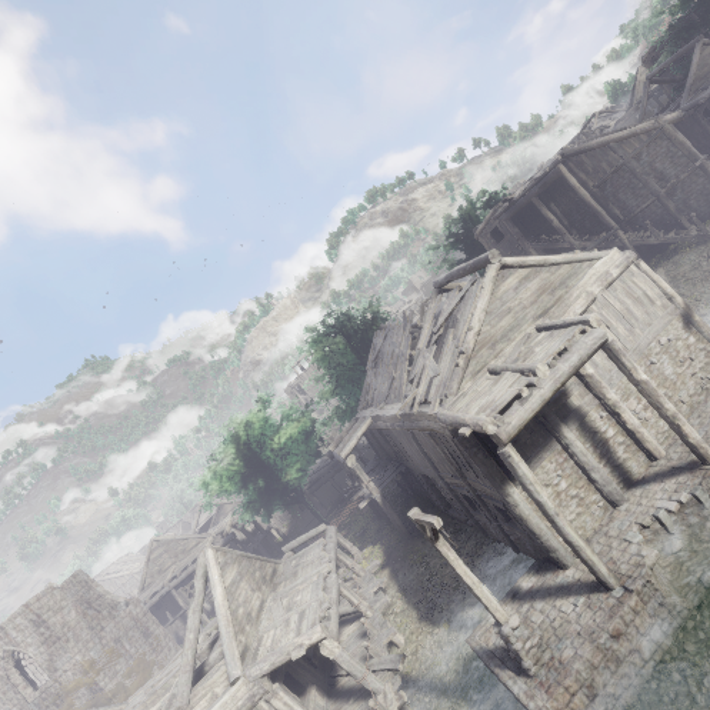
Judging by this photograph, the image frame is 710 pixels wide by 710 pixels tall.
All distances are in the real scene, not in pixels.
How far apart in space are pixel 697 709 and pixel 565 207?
92.6 ft

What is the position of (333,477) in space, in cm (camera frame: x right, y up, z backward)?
(-189, -1157, -4279)

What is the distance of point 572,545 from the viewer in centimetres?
1121

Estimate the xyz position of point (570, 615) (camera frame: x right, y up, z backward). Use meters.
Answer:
(5.64, -6.77, -11.41)

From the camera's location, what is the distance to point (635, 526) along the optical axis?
12.4 meters

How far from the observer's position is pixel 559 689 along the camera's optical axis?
983 centimetres

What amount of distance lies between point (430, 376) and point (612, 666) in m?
9.13

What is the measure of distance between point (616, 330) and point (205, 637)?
2148 cm

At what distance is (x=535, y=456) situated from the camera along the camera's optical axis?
13.8 m

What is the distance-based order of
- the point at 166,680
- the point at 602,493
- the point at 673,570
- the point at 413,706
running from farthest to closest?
the point at 166,680, the point at 413,706, the point at 602,493, the point at 673,570

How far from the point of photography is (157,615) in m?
40.9

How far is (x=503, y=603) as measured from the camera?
44.7ft

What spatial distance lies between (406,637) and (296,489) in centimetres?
1729

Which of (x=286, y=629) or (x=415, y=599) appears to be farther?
(x=415, y=599)

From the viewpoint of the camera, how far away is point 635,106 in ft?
186

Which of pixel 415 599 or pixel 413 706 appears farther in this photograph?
pixel 415 599

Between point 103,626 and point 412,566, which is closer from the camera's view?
point 412,566

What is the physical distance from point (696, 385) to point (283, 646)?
52.3 feet

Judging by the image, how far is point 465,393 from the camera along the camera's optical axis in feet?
45.6

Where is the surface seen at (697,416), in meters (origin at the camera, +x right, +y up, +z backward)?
(11.52, -2.06, -14.64)

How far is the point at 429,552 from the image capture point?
21.1m

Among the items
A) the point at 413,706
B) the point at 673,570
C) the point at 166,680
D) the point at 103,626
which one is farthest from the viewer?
the point at 103,626

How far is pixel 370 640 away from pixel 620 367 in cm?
1251
